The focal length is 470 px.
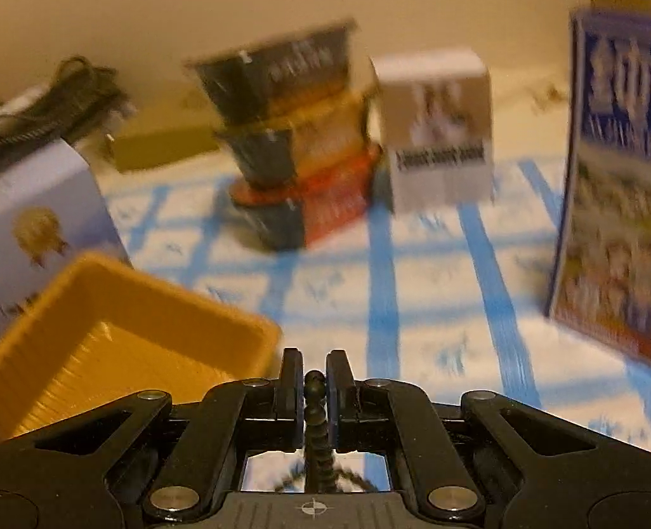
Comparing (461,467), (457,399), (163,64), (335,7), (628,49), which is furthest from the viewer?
(163,64)

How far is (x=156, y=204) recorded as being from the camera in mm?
732

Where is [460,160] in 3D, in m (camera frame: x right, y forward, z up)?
(0.169, 0.564, 0.128)

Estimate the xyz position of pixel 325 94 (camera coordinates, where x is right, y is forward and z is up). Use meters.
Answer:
(0.000, 0.515, 0.193)

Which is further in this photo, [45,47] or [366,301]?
[45,47]

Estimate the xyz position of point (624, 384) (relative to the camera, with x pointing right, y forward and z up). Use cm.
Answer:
(25.8, 34.2, -10.6)

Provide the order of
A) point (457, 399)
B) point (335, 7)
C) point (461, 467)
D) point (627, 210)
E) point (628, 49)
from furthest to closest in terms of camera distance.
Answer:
point (335, 7) → point (457, 399) → point (627, 210) → point (628, 49) → point (461, 467)

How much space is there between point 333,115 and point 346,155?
64 millimetres

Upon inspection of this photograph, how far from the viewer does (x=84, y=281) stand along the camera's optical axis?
414mm

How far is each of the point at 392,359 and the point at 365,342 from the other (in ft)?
0.111

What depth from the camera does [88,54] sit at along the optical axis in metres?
1.081

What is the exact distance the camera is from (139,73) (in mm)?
1117

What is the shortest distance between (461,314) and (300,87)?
292 millimetres

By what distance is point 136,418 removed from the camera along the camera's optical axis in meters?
0.079

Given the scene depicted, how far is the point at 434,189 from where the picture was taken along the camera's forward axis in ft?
1.929

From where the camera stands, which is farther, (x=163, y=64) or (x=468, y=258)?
(x=163, y=64)

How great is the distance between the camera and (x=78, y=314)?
41.1cm

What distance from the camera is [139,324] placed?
1.423 feet

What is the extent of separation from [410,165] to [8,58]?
1.262 meters

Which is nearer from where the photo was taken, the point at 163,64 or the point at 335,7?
the point at 335,7

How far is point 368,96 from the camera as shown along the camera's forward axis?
539 mm

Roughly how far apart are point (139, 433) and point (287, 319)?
0.413 m

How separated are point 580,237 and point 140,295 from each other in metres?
0.393
